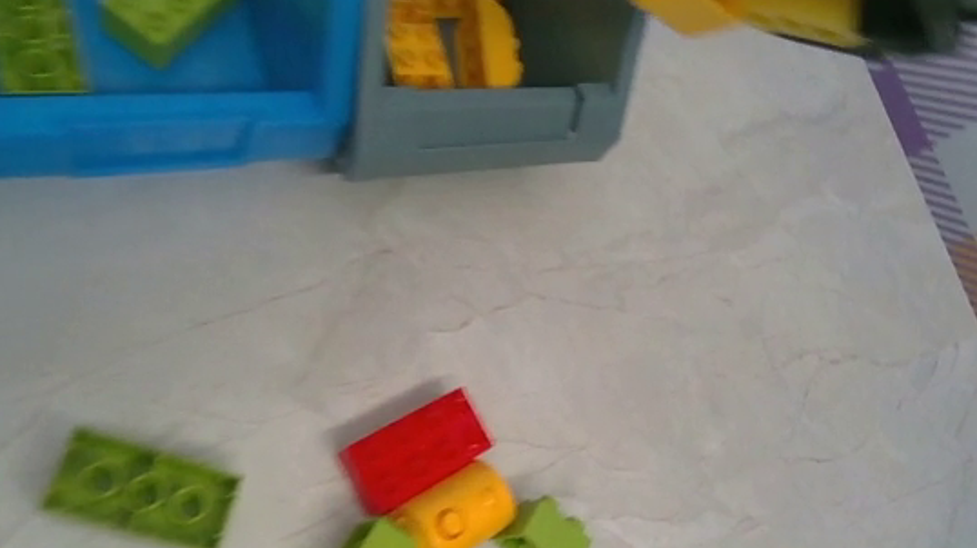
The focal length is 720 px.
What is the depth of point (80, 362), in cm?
28.5
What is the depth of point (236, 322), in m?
0.315
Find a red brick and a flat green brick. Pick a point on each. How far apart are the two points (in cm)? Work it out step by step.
Red brick: pixel (418, 447), depth ≈ 31.2 cm
Flat green brick: pixel (144, 490), depth ≈ 26.2 cm
Difference in the image plane ≈ 9.9 cm
Depth difference = 31.2 − 26.2 = 5.0 cm
Straight-line distance = √(difference in the image plane² + depth difference²) = √(9.9² + 5.0²) = 11.1 cm
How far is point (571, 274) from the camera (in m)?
0.401
